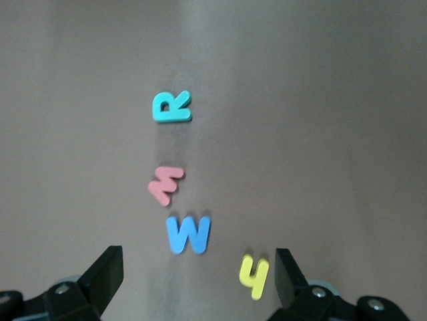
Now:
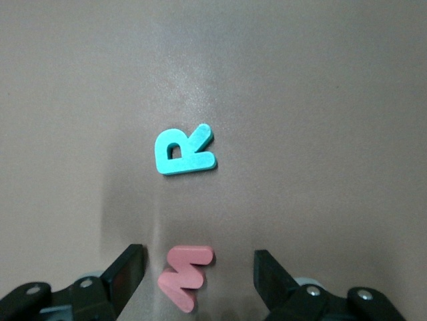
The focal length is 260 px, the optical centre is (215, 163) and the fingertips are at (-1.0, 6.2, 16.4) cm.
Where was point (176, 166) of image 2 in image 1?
[165, 116]
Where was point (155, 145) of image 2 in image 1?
[153, 102]
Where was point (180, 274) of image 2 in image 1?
[162, 183]
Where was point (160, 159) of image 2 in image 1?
[155, 111]
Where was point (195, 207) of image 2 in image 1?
[175, 144]
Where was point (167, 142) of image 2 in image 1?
[161, 100]
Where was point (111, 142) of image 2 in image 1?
[123, 99]
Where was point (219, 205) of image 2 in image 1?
[191, 144]
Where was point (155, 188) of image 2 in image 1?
[150, 129]
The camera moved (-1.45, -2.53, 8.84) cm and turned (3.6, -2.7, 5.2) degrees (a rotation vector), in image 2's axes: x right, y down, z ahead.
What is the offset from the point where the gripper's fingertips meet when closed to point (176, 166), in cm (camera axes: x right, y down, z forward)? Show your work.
Same point in image 1: (165, 116)
Lens distortion: small
With the camera's turn undone = (165, 116) rotated by (-3.6, 2.7, -5.2) degrees = (175, 137)
Disparity in y = 137 - 166 = -29 px
Pixels from centre = 137 - 163 = -26 px
Depth = (focal length * move down - pixels from centre * move ahead) / disparity = (260 * (-2.53) - (-26) * 8.84) / (-29) = (-657.8 - (-229.84)) / (-29) = -427.96 / (-29) = 14.8 cm
Right of the camera = (x - centre x) * depth / focal length = (176 - 215) * 14.8 / 260 = -2.2 cm
Down from the camera = (y - centre y) * depth / focal length = (166 - 163) * 14.8 / 260 = 0.2 cm
From the fingertips = (right, down, depth) - fingertips = (-2.2, 0.2, 14.8) - (-1.0, 6.2, 16.4) = (-1.2, -6.0, -1.6) cm
Would closing now pinch that exact spot? no
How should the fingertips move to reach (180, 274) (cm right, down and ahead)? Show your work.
Same point in image 1: (162, 183)
Lens distortion: small
With the camera's turn undone = (162, 183) rotated by (-3.6, 2.7, -5.2) degrees = (177, 203)
Disparity in y = 203 - 274 = -71 px
Pixels from centre = 203 - 163 = 40 px
Depth = (focal length * move down - pixels from centre * move ahead) / disparity = (260 * (-2.53) - 40 * 8.84) / (-71) = (-657.8 - 353.6) / (-71) = -1011.4 / (-71) = 14.2 cm
Right of the camera = (x - centre x) * depth / focal length = (180 - 215) * 14.2 / 260 = -1.9 cm
Down from the camera = (y - centre y) * depth / focal length = (274 - 163) * 14.2 / 260 = 6.1 cm
From the fingertips = (right, down, depth) - fingertips = (-1.9, 6.1, 14.2) - (-1.0, 6.2, 16.4) = (-0.9, -0.1, -2.2) cm
Would closing now pinch that exact spot? yes
